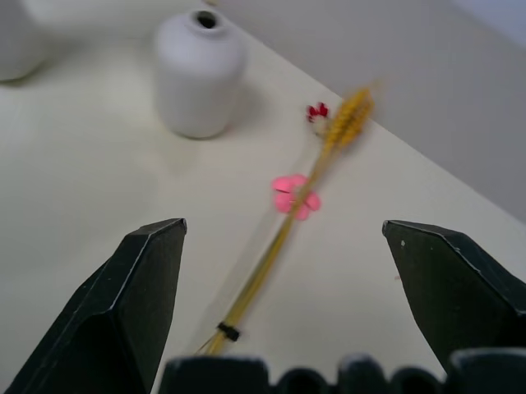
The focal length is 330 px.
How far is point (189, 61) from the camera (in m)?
0.235
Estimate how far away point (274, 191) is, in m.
0.299
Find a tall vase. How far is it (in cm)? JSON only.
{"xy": [200, 48], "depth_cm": 23.3}
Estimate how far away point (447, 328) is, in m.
0.074
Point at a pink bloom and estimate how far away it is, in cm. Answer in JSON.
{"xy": [288, 186], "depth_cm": 30.6}
